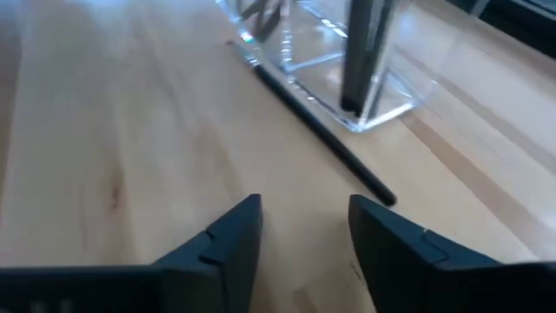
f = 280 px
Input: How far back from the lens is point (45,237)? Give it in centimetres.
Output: approximately 8.6 cm
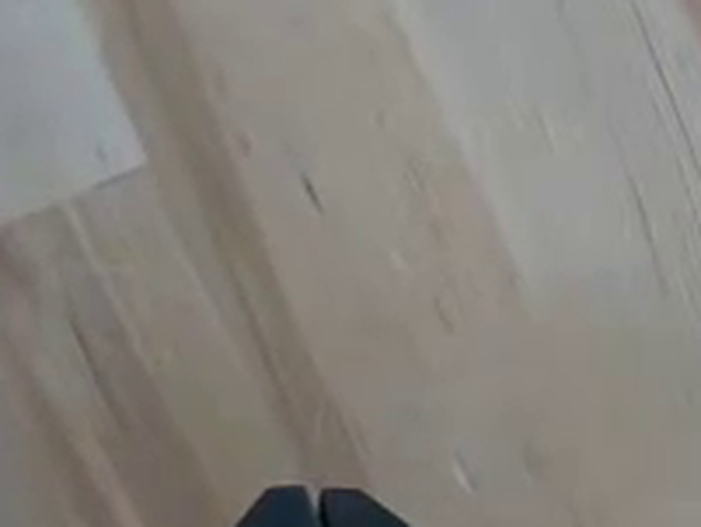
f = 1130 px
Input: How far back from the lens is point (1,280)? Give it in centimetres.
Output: approximately 16.0 cm
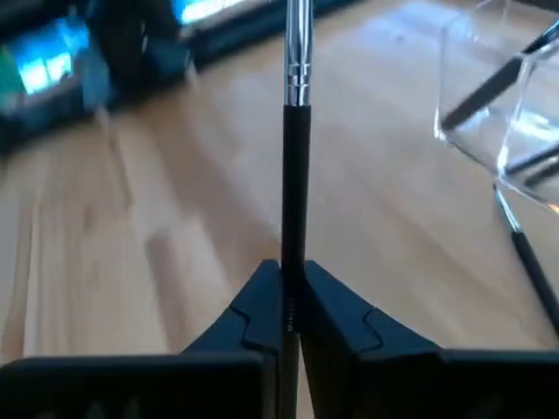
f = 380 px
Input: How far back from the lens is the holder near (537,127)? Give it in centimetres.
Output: approximately 26.1 cm
